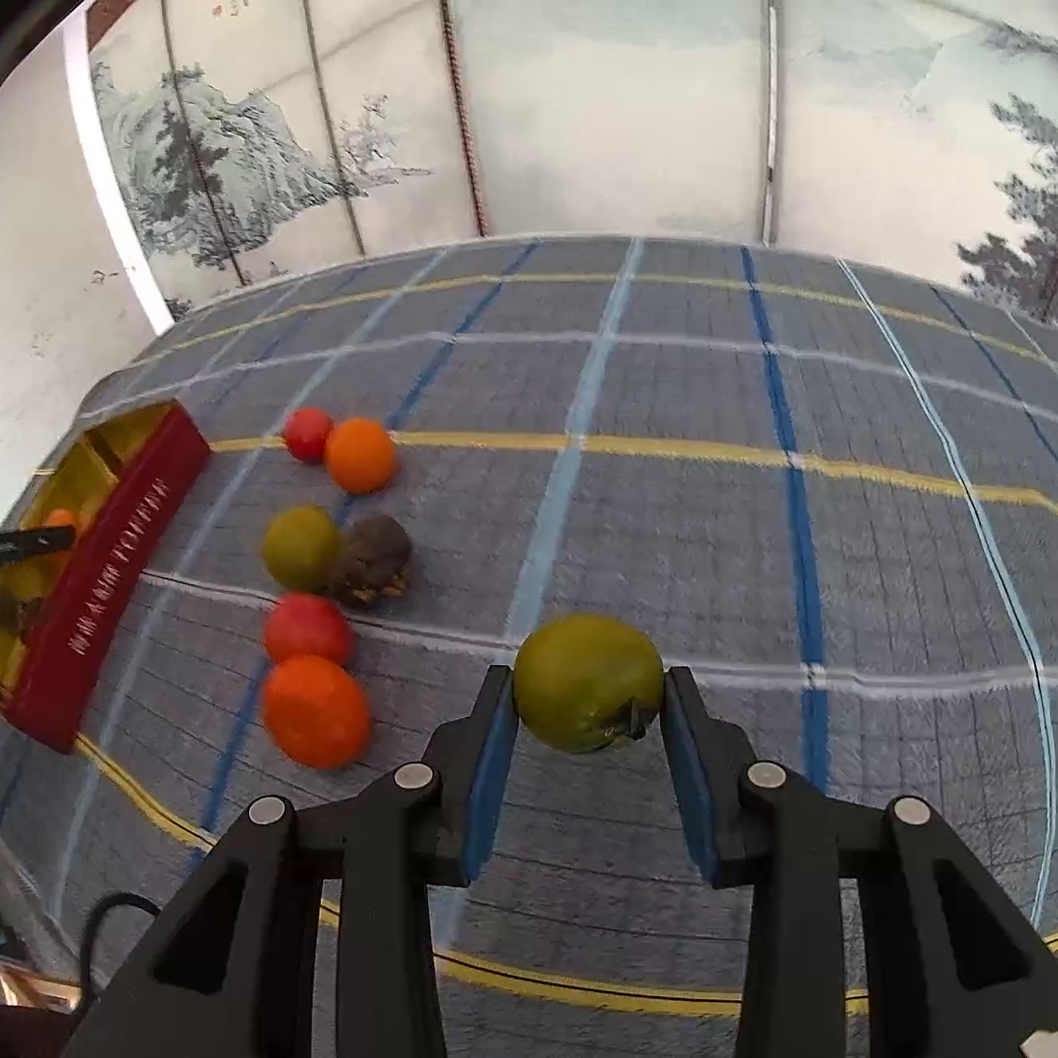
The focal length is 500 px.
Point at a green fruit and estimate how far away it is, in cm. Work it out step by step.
Position in the image: (588, 680)
Edge pixels: (513, 683), (662, 683)
Size in pixels = 662 - 513 = 149 px
Actual size ≈ 3.4 cm
Depth = focal length × actual size / size in pixels = 500 × 3.4 / 149 = 11.4 cm
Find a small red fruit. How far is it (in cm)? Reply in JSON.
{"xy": [308, 434], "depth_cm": 23.5}
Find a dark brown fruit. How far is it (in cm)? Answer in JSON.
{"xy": [370, 560], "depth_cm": 17.1}
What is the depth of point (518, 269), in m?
0.40
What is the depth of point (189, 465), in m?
0.25
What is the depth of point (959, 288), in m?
0.54
